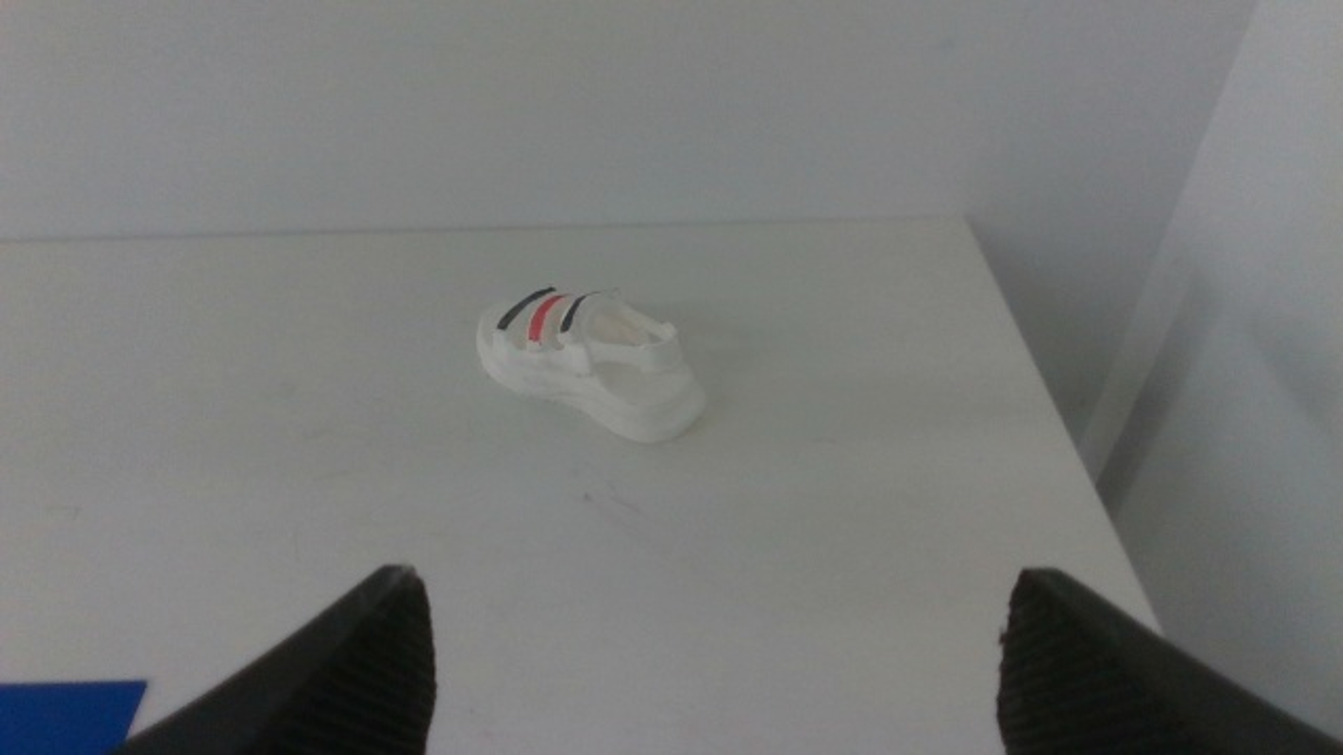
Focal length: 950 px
To fit around the shoe, the fingers should spread 6.0cm.
Of the dark-blue mat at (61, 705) and the shoe, the one with the larger depth is the shoe.
